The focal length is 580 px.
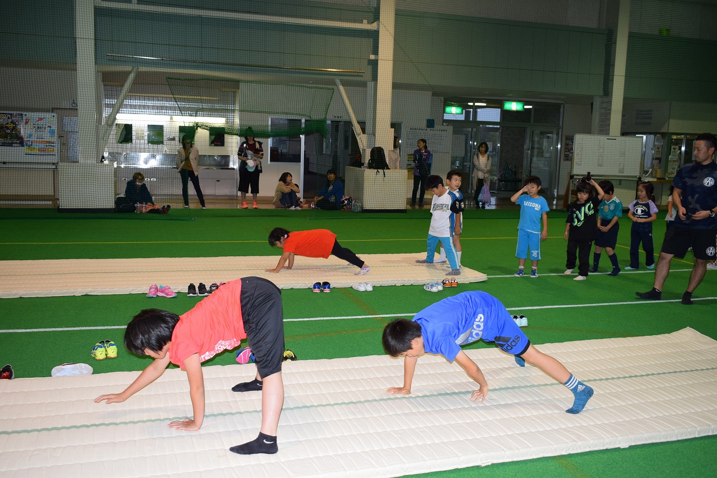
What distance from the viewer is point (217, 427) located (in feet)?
11.9

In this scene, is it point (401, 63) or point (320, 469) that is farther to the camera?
point (401, 63)

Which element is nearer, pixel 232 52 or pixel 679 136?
pixel 232 52

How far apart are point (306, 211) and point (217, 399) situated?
11540 millimetres

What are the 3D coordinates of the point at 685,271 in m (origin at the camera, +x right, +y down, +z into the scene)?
(5.12, 0.50, 9.13)

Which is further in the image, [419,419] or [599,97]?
[599,97]

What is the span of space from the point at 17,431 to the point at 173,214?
10898mm

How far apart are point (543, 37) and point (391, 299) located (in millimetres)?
12997

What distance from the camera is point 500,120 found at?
68.8 ft

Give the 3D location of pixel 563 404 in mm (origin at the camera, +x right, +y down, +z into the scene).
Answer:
(1441, 1165, 4113)

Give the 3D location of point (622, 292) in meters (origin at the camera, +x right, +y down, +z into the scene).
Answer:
(3.46, 0.70, 7.65)

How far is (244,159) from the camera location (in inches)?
614

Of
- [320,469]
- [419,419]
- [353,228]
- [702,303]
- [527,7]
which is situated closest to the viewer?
[320,469]

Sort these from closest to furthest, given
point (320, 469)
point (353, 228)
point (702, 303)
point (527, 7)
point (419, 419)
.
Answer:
1. point (320, 469)
2. point (419, 419)
3. point (702, 303)
4. point (353, 228)
5. point (527, 7)

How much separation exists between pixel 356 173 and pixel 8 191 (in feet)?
31.7

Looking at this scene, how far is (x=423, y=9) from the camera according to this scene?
1734 centimetres

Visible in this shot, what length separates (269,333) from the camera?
328cm

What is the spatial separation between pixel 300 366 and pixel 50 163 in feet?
40.5

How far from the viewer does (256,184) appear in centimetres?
1588

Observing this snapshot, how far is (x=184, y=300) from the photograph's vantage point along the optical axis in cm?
650

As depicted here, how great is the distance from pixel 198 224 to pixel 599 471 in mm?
10444

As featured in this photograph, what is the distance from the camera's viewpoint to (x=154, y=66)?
14180mm

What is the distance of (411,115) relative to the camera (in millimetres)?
18703
